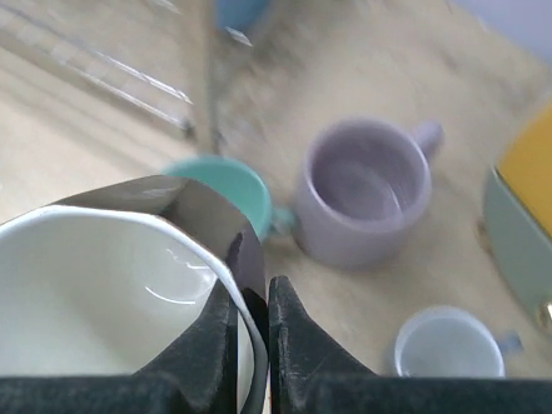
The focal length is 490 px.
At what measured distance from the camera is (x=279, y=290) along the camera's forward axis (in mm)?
128

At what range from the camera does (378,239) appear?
1.173 feet

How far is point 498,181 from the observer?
0.351 metres

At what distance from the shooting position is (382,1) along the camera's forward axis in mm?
542

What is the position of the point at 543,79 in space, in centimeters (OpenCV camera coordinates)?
(27.1, -12.9, 51.1)

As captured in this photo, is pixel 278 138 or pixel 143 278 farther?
pixel 278 138

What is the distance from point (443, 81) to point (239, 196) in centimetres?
25.1

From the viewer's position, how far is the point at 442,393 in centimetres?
3.4

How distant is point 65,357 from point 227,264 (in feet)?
0.221

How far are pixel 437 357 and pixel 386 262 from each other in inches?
4.59

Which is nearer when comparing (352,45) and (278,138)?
(278,138)

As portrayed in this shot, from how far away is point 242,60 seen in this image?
0.499 metres

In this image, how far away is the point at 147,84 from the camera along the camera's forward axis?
48.3 cm

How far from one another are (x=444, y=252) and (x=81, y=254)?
1.155 ft

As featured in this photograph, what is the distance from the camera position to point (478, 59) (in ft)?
1.695

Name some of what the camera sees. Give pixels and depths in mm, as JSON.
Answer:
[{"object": "small grey cup", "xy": [448, 342], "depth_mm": 318}]

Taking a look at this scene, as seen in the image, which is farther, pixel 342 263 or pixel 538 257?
pixel 342 263

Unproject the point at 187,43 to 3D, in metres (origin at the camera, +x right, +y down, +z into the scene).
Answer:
(-0.054, -0.100, 0.302)
